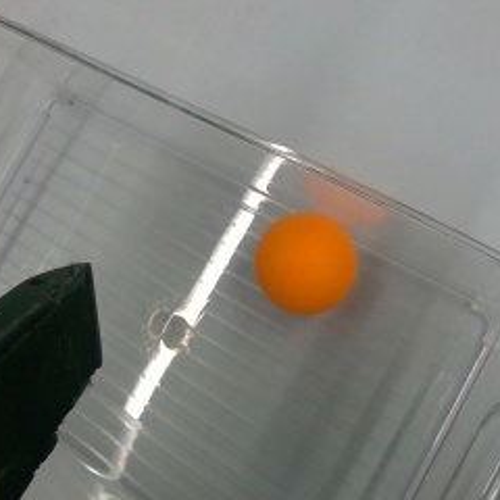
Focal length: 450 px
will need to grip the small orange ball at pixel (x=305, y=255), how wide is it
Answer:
39 mm.
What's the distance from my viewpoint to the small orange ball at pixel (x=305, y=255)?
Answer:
169 mm.
